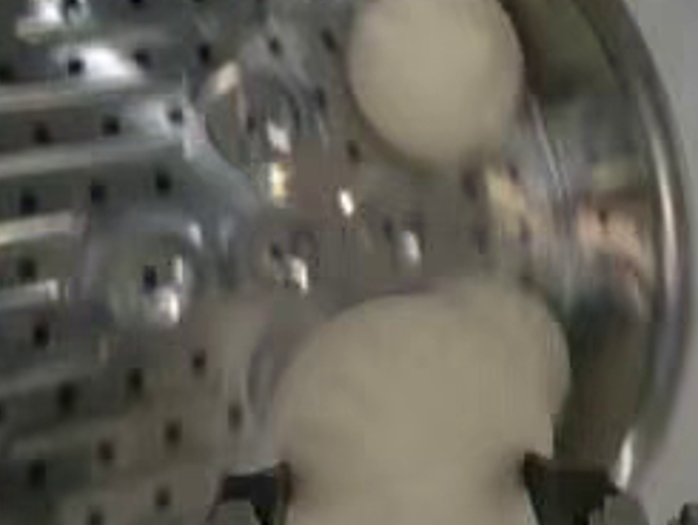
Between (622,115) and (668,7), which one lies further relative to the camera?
(668,7)

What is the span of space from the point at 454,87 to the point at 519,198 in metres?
0.069

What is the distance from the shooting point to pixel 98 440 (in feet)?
1.155

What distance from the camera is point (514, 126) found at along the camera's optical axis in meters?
0.411

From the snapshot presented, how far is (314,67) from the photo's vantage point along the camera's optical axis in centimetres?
39.5

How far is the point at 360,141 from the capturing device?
401 mm

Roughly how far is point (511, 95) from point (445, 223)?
0.203ft

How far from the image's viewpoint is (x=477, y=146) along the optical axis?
1.315 feet

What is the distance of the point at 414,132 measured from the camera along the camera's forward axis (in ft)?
1.270

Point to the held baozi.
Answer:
(414, 429)

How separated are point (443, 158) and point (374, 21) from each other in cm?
6.3

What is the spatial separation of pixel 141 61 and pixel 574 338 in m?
0.215

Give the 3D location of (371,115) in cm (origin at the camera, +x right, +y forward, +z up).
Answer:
(1.0, 39.4, 6.1)

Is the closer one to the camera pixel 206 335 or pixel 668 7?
pixel 206 335

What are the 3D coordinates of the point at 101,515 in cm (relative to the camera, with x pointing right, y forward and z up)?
(-9.1, 34.5, -9.2)

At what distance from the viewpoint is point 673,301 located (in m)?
0.379

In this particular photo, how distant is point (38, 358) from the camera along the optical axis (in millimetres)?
347
